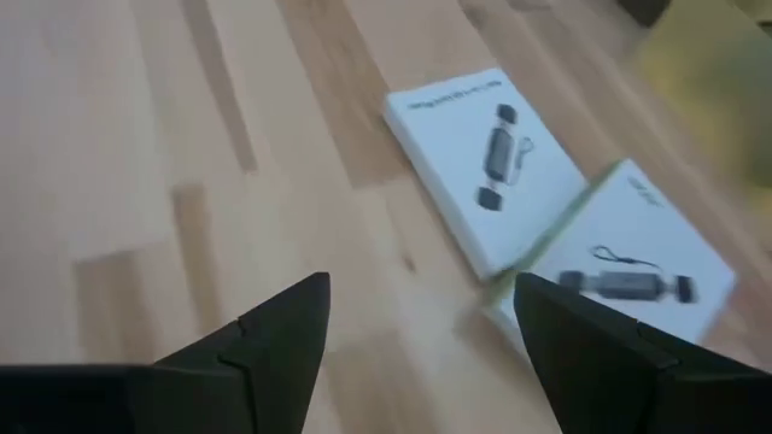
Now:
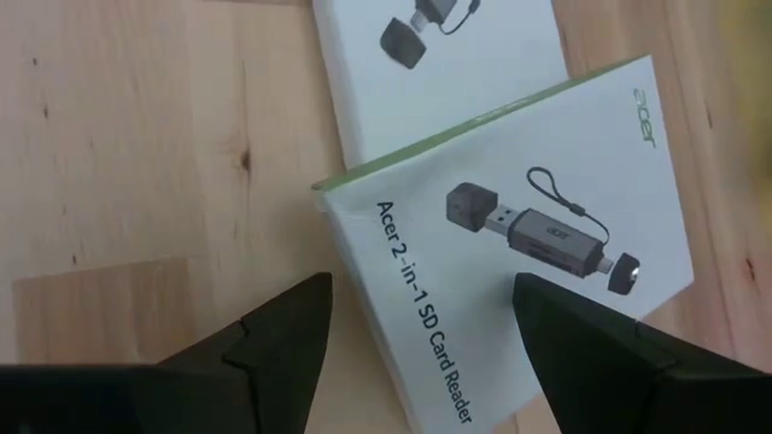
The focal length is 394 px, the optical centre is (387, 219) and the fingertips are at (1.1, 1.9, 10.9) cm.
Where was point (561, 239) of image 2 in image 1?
[634, 282]
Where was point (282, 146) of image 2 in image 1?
[430, 257]
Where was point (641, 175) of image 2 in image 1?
[658, 223]
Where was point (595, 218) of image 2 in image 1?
[644, 261]
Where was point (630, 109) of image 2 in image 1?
[632, 190]
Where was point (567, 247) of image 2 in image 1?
[640, 285]
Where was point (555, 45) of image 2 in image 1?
[572, 168]
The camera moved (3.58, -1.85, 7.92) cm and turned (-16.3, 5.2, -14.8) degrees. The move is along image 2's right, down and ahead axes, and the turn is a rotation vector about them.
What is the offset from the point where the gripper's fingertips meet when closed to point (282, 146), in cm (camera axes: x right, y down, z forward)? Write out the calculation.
In image 1: (430, 257)
Lens distortion: small
Without the rotation = (430, 257) rotated by (16.3, -5.2, 14.8) degrees = (398, 150)
Shift in x = 398 - 282 = 116 px
Pixels from centre = 398 - 387 = 11 px
Depth = (focal length * move right - pixels from centre * move ahead) / shift = (394 * 3.58 - 11 * 7.92) / 116 = (1410.52 - 87.12) / 116 = 1323.4 / 116 = 11.4 cm
Right of the camera = (x - centre x) * depth / focal length = (282 - 387) * 11.4 / 394 = -3.0 cm
Down from the camera = (y - centre y) * depth / focal length = (146 - 219) * 11.4 / 394 = -2.1 cm
From the fingertips = (right, down, depth) - fingertips = (-3.0, -2.1, 11.4) - (1.1, 1.9, 10.9) = (-4.1, -4.0, 0.5) cm
If I closed now, would that point be between the fingertips? no
